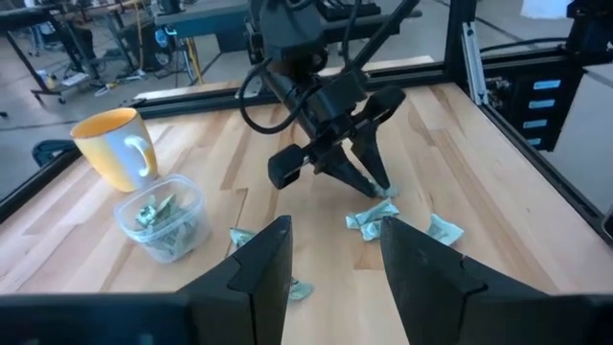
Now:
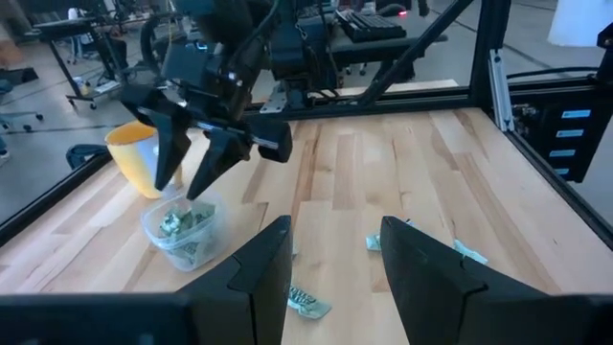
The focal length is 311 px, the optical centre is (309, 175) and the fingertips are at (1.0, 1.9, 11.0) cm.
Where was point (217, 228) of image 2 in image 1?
[197, 217]
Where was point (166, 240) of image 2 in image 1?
[142, 232]
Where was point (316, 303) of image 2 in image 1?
[299, 284]
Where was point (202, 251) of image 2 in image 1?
[182, 241]
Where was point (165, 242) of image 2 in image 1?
[141, 235]
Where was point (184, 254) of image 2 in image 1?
[163, 245]
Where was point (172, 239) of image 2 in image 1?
[149, 230]
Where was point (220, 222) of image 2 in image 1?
[199, 211]
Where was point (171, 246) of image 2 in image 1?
[149, 238]
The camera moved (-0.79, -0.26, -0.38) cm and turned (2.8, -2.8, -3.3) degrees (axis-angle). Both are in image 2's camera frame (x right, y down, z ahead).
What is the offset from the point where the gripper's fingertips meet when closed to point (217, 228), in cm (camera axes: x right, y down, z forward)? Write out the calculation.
In image 1: (197, 217)
Lens distortion: small
With the camera's turn undone = (197, 217) rotated by (-2.8, 2.8, 3.3) degrees = (211, 226)
Parallax in x = 211 - 217 = -6 px, too small to triangulate
Depth ~ 33.6 cm
Right of the camera = (x - centre x) * depth / focal length = (217 - 309) * 33.6 / 311 = -9.9 cm
Down from the camera = (y - centre y) * depth / focal length = (228 - 175) * 33.6 / 311 = 5.7 cm
Offset = (right, down, depth) - fingertips = (-9.9, 5.7, 33.6) - (1.0, 1.9, 11.0) = (-10.9, 3.8, 22.6) cm
Between the fingers? no
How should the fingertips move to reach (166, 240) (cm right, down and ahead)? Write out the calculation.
In image 1: (142, 232)
Lens distortion: small
With the camera's turn undone = (142, 232) rotated by (-2.8, 2.8, 3.3) degrees = (156, 237)
Parallax in x = 156 - 166 = -10 px
Pixels from centre = 156 - 309 = -153 px
Depth = (focal length * move right - pixels from centre * move ahead) / parallax = (311 * (-0.79) - (-153) * (-0.38)) / (-10) = (-245.69 - 58.14) / (-10) = -303.83 / (-10) = 30.4 cm
Right of the camera = (x - centre x) * depth / focal length = (166 - 309) * 30.4 / 311 = -14.0 cm
Down from the camera = (y - centre y) * depth / focal length = (240 - 175) * 30.4 / 311 = 6.4 cm
Offset = (right, down, depth) - fingertips = (-14.0, 6.4, 30.4) - (1.0, 1.9, 11.0) = (-15.0, 4.5, 19.4) cm
Between the fingers? no
